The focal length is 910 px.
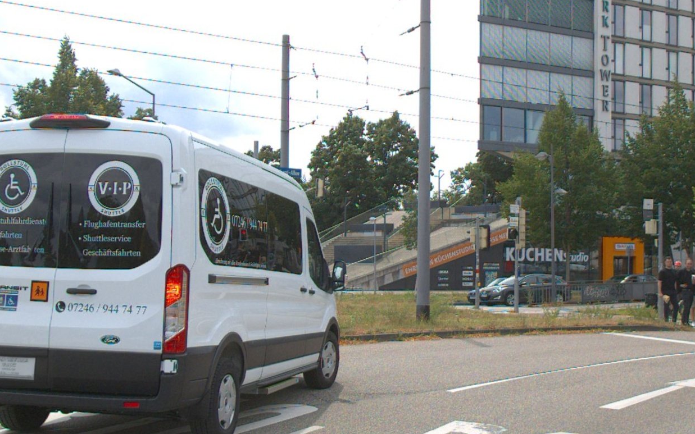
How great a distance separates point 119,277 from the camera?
21.6 ft

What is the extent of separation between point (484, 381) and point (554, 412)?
250 cm

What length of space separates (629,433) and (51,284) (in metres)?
5.58

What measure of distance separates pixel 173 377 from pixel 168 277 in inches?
26.6

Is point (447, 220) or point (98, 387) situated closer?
point (98, 387)

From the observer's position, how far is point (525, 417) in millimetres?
9551

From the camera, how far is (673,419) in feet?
31.9

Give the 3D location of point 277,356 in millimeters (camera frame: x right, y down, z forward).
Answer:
(-683, 1308, 8910)

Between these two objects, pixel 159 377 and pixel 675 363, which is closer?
pixel 159 377

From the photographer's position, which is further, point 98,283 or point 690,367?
point 690,367

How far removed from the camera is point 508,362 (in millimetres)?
14470

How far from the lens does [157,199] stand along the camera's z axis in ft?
21.4

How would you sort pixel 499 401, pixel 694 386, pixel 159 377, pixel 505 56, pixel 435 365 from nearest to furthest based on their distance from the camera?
pixel 159 377, pixel 499 401, pixel 694 386, pixel 435 365, pixel 505 56

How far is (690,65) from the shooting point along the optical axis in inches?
2986

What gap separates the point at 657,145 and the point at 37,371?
180 feet

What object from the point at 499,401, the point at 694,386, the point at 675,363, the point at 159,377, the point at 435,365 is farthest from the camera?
the point at 675,363

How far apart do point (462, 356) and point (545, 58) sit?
57.3m

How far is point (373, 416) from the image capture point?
30.9 feet

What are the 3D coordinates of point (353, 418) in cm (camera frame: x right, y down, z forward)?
(7, 198, 929)

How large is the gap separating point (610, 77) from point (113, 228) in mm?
69715

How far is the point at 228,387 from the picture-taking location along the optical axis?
24.4ft

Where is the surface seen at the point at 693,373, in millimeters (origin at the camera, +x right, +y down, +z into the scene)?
(5340, 2302, 13766)

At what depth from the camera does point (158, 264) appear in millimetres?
6486
